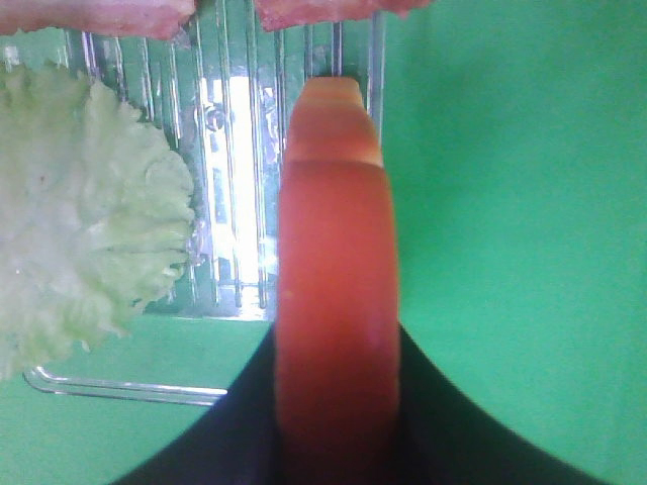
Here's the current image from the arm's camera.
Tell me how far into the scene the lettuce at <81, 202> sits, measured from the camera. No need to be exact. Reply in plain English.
Close to 20 centimeters.
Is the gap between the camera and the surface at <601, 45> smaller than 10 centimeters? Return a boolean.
False
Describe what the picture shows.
A blurry red-orange gripper finger reaches over a clear ridged plastic tray on a green surface, with a pale lettuce leaf at the left and pinkish-red pieces at the top edge.
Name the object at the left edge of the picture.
It looks like a pale green lettuce leaf.
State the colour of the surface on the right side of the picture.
The surface is green.
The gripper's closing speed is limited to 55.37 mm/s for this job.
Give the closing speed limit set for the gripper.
55.37 mm/s
